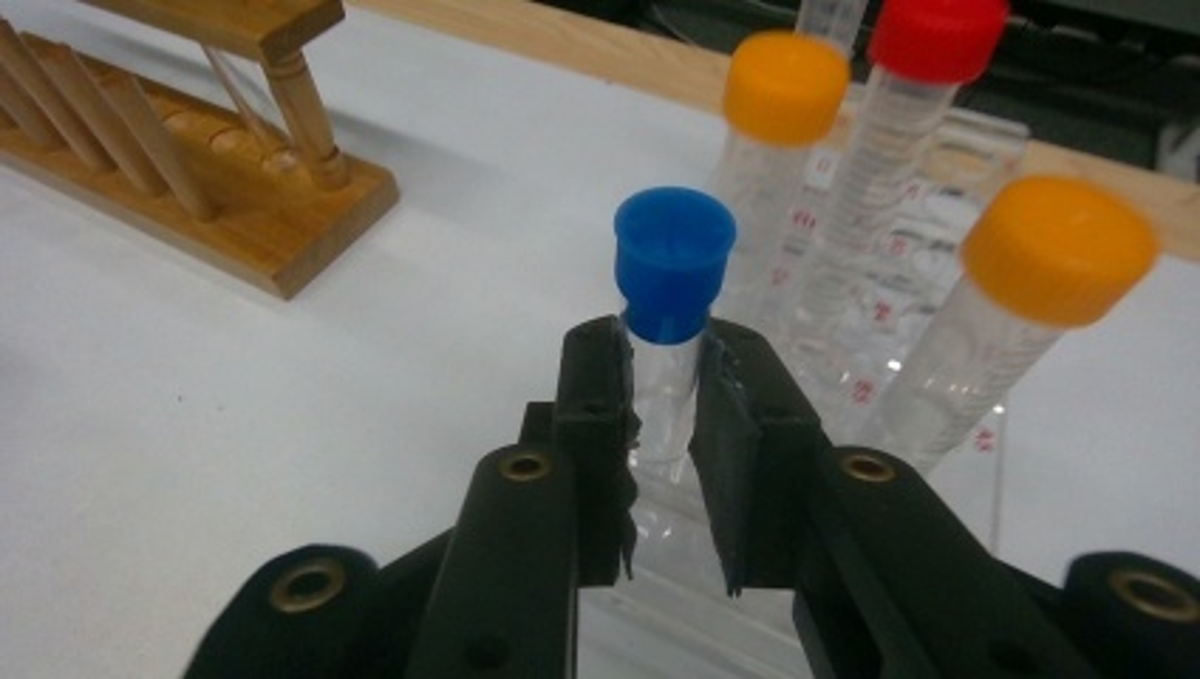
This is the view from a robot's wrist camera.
Estimate the distance between the camera and the blue cap at (677, 233). A rough figure will do. Use a full sentence.
From the viewpoint of this photo, the blue cap at (677, 233) is 7 centimetres away.
Is the blue cap at (677, 233) more than 3 centimetres wide, edge to edge? Return a boolean.
False
